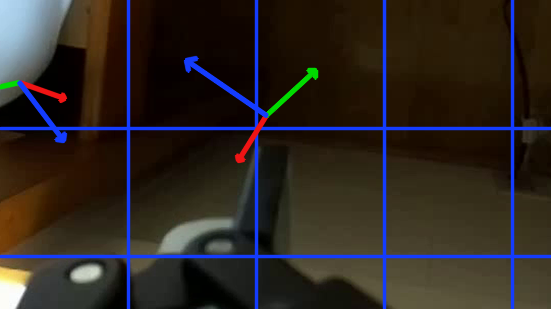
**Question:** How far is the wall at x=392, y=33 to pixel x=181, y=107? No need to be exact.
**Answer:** 47 cm

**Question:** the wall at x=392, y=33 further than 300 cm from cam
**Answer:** no

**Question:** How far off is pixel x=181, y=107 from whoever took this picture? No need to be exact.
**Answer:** 88 cm

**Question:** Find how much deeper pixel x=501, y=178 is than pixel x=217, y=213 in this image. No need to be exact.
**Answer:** 33 cm

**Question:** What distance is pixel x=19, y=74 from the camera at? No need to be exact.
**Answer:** 63 cm

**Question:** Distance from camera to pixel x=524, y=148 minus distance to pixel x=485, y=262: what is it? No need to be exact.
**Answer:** 42 cm

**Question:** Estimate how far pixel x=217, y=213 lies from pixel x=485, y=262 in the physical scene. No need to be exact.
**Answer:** 28 cm

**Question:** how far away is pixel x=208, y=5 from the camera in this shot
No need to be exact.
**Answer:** 127 cm

